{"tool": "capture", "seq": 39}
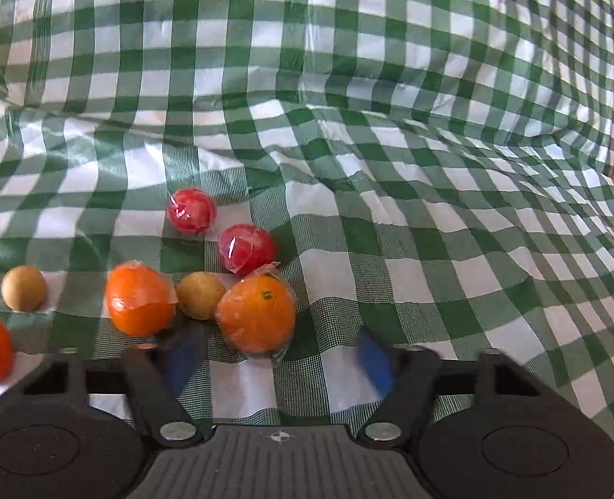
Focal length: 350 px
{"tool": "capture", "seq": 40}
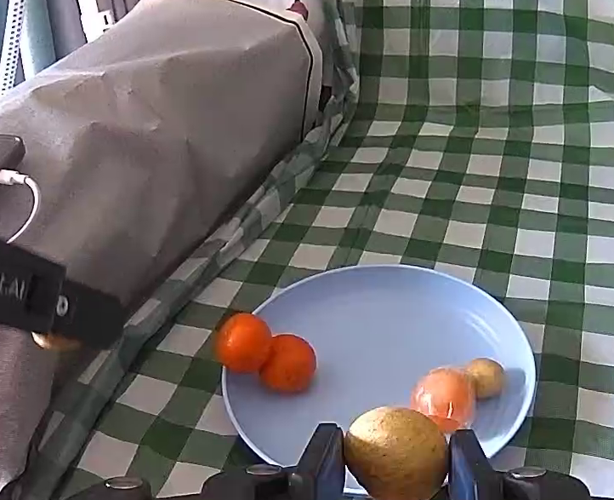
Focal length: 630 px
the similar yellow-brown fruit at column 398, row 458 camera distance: 4.9 in.
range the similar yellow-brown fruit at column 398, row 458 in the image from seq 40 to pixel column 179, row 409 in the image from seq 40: 12.3 in.
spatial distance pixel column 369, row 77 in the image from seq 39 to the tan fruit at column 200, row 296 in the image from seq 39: 13.0 in.
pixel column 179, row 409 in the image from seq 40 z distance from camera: 16.2 in.
